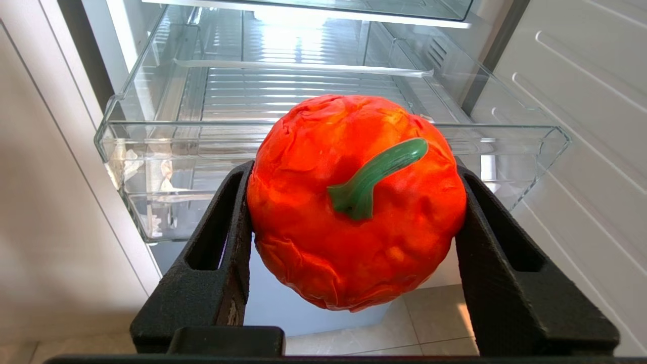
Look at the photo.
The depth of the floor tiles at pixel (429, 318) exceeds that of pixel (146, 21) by 0.753 m.
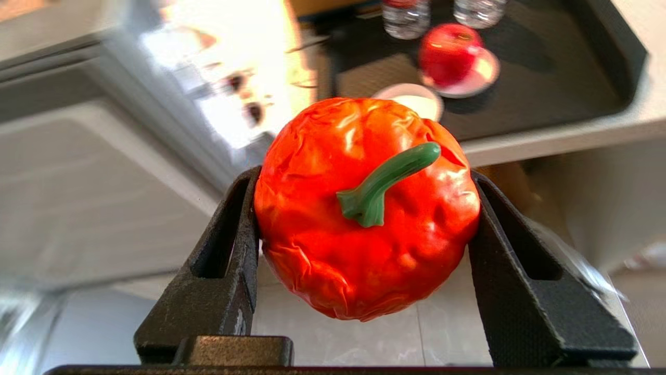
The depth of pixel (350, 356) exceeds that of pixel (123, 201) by 0.809 m.
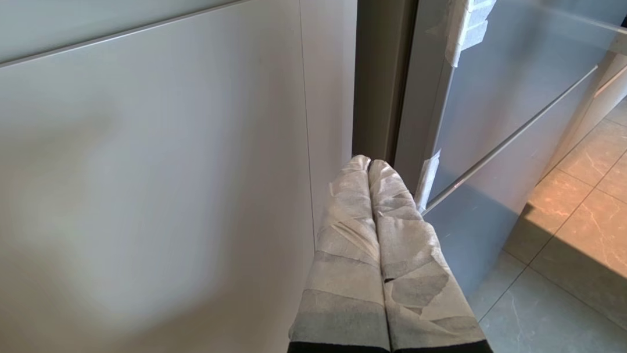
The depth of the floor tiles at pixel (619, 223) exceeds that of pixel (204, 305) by 0.988 m.
